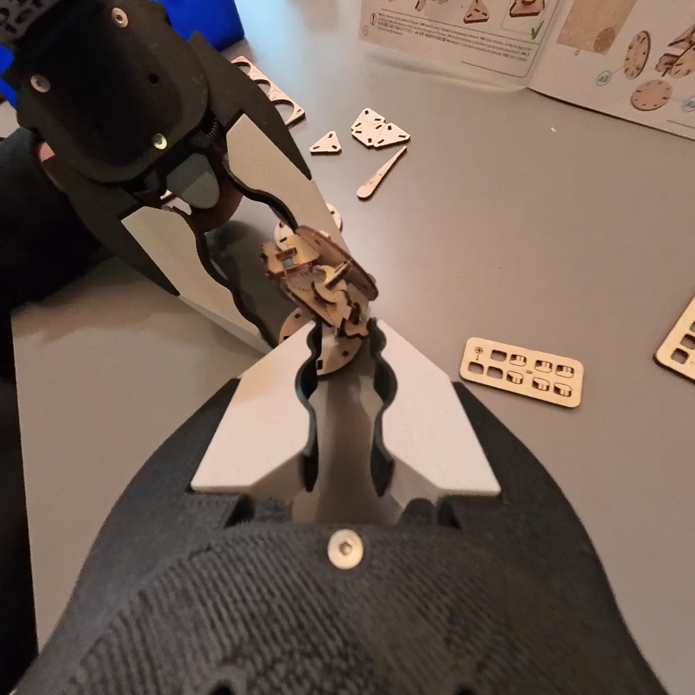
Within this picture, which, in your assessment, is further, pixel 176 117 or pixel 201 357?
pixel 201 357

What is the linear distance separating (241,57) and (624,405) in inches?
20.05

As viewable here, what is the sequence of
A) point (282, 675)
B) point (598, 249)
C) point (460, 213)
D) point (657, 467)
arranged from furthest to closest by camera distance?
point (460, 213)
point (598, 249)
point (657, 467)
point (282, 675)

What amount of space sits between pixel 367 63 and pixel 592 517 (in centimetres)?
41.1

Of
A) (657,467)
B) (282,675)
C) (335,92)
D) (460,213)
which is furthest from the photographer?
(335,92)

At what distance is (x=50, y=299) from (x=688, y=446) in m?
0.437

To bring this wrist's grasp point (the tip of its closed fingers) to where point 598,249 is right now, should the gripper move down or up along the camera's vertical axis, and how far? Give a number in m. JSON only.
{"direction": "up", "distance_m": 0.042}

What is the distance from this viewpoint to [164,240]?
0.465ft

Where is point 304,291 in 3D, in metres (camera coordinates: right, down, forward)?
(-0.018, -0.024, 0.123)

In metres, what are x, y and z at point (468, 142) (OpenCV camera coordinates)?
(0.093, -0.157, 0.224)

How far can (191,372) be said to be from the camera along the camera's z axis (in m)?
0.194

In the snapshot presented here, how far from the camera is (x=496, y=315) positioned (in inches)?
6.51

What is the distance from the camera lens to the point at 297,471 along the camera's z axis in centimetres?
6.9

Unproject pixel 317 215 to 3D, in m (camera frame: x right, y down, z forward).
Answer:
(-0.016, -0.071, 0.156)

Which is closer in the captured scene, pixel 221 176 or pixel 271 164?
pixel 271 164

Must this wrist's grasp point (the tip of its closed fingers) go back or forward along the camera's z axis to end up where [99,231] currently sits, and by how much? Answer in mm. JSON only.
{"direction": "back", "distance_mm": 18}

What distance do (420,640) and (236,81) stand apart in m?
0.197

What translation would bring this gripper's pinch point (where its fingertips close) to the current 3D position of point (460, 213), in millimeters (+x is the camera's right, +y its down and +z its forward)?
(77, -77, 46)

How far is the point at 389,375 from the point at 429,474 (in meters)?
0.039

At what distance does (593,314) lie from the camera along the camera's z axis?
0.505 feet

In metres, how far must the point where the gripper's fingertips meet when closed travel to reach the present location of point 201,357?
0.110

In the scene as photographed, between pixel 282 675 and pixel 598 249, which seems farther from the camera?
pixel 598 249

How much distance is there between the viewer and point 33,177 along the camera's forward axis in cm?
19.9

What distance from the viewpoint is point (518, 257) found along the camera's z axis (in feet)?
0.578

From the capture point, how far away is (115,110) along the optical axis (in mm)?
123

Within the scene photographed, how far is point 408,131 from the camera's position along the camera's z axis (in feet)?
0.798

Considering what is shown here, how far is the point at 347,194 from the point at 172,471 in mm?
225
